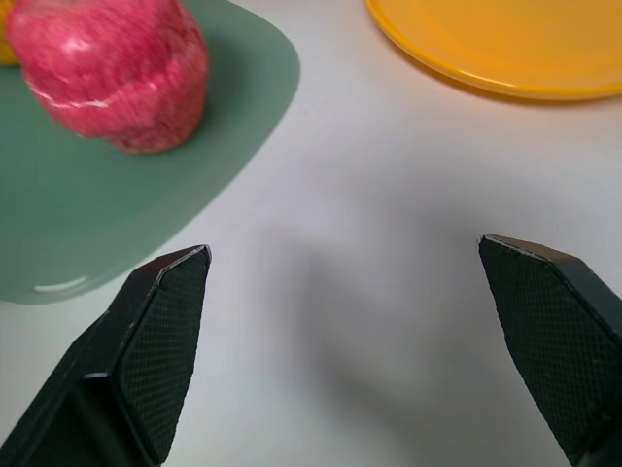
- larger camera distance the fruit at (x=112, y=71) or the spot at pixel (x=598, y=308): The fruit at (x=112, y=71)
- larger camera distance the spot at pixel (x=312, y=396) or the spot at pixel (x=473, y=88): The spot at pixel (x=473, y=88)
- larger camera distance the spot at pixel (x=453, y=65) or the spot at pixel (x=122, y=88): The spot at pixel (x=453, y=65)
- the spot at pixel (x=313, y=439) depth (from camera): 0.126 metres
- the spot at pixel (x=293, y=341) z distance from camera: 0.141 metres
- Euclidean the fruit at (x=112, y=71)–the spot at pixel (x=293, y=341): 0.117 metres
